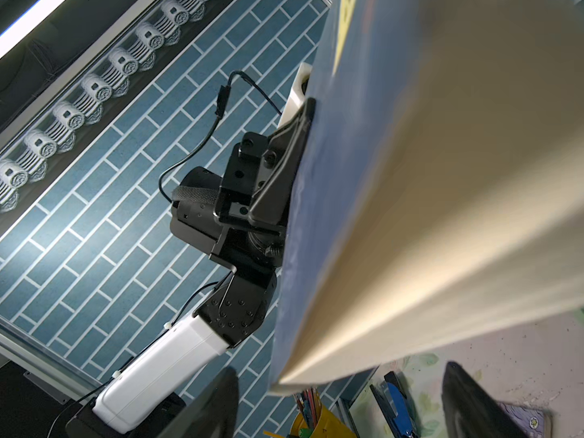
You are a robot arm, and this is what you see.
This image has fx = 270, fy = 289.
Depth to the yellow pen cup located at 319,429, please. Measure in cm. No need to be exact. Format: JSON
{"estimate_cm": 53}
which is deeper the spot at 108,336 or the spot at 118,429
Format: JSON
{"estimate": "spot at 108,336"}
What's the length of the vector from the spot at 203,309 to the yellow pen cup located at 319,429, in cm? No need to be exact. Format: JSON
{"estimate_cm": 40}
How far does the camera sit from the spot at 186,73, in cm? No need to be exact. Format: JSON
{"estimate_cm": 69}
Camera distance of the spot at 203,309, in cm? No need to be exact. Format: JSON
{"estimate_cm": 30}
